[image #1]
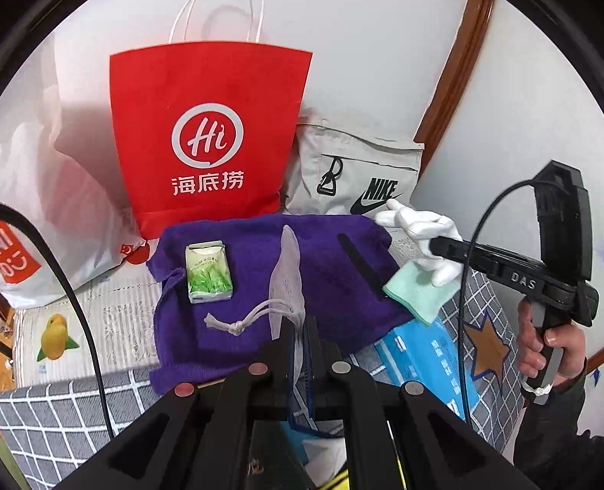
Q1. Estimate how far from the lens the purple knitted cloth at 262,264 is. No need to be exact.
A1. 13 in

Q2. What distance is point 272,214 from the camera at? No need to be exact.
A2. 14 in

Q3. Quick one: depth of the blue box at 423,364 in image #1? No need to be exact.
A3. 9 in

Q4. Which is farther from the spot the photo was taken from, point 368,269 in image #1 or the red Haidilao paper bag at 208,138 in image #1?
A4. point 368,269 in image #1

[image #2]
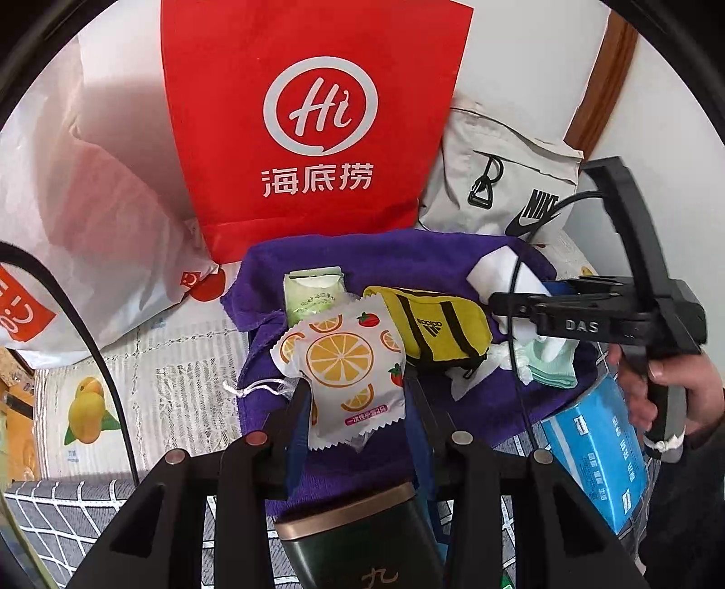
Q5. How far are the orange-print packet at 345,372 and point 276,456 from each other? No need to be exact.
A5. 2 in

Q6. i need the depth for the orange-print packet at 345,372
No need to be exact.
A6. 5 in

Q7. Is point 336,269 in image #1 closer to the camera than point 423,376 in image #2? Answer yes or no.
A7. no

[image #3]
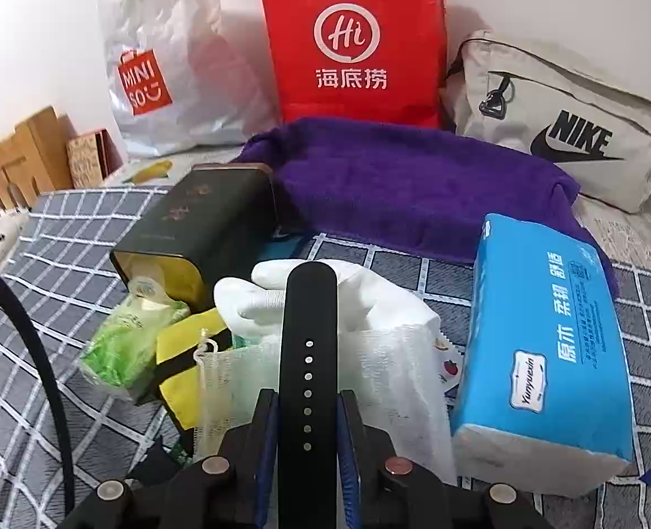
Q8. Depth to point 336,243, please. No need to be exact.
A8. 11 in

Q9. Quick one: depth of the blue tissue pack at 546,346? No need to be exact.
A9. 5 in

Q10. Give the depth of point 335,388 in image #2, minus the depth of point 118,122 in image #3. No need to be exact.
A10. -14 in

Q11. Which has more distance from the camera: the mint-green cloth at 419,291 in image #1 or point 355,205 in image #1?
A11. point 355,205 in image #1

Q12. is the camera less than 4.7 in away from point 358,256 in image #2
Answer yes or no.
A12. no

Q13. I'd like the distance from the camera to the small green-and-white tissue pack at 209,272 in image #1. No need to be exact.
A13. 10 in

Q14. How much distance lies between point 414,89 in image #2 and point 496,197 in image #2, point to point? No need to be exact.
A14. 7 in

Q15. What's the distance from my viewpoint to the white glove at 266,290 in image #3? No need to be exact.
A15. 6 in

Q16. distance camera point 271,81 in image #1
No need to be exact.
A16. 9 in

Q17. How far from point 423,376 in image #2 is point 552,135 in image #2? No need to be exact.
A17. 17 in

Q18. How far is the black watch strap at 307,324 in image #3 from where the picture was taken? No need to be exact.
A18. 5 in

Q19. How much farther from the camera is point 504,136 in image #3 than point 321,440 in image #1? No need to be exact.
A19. 7 in

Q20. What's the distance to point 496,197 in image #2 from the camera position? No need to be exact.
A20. 11 in

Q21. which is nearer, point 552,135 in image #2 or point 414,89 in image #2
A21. point 414,89 in image #2

